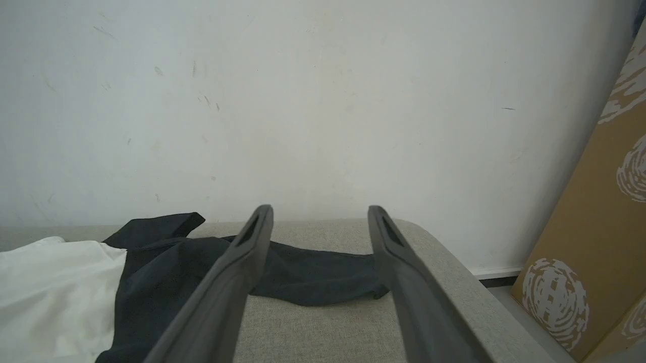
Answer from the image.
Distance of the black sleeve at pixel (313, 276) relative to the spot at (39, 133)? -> Roughly 23.0 inches.
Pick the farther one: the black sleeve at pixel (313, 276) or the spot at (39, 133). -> The spot at (39, 133) is deeper.
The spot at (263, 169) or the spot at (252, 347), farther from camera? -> My answer is the spot at (263, 169).
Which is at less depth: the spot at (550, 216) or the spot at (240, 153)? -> The spot at (240, 153) is nearer.
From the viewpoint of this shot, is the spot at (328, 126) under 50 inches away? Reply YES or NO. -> YES.
